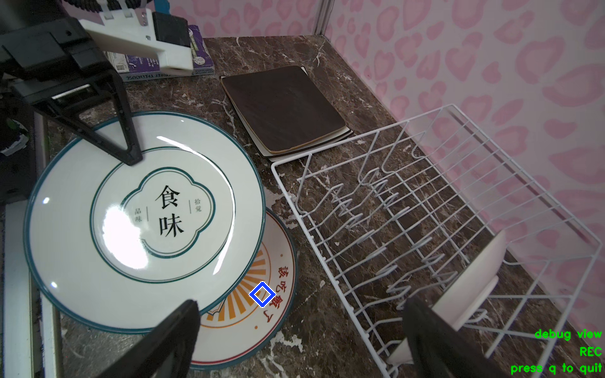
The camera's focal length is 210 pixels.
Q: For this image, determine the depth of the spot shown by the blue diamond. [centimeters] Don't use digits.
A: Twenty-nine centimetres
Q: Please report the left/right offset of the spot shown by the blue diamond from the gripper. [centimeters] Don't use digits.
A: Five centimetres to the left
